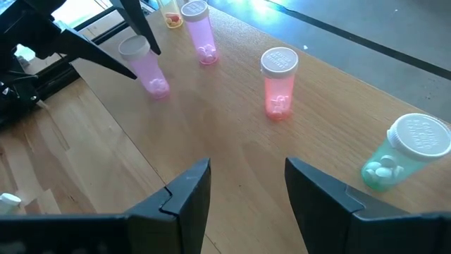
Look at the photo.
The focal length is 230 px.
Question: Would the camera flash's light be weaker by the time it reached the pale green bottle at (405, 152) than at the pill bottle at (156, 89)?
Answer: no

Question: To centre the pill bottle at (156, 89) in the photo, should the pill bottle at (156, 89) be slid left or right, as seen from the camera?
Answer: right

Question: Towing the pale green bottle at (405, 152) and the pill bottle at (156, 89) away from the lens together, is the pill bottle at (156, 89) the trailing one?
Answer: no

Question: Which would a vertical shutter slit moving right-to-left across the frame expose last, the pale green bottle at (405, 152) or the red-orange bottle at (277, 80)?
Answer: the red-orange bottle

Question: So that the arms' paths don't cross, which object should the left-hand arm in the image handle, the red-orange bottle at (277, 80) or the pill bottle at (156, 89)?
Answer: the pill bottle

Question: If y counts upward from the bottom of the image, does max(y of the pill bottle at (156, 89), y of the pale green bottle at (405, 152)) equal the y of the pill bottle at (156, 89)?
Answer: yes

